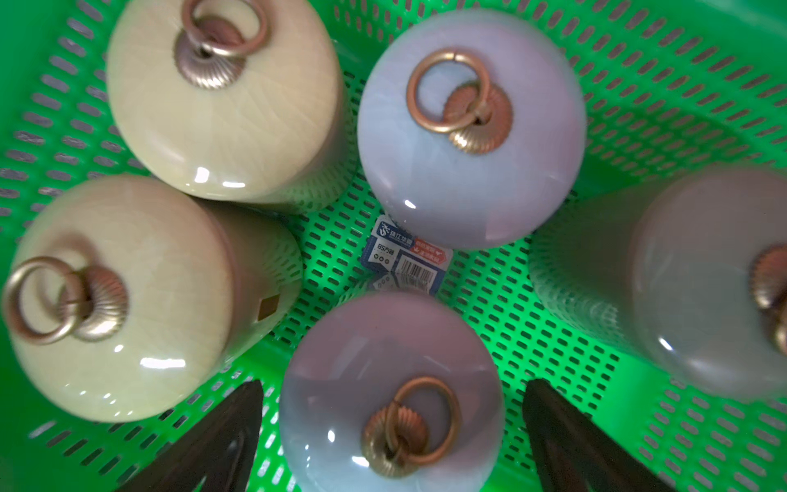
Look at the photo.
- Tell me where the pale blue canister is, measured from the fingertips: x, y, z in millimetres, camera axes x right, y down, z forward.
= [-9, -20, -4]
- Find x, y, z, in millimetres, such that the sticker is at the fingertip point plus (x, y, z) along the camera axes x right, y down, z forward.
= [10, -42, 87]
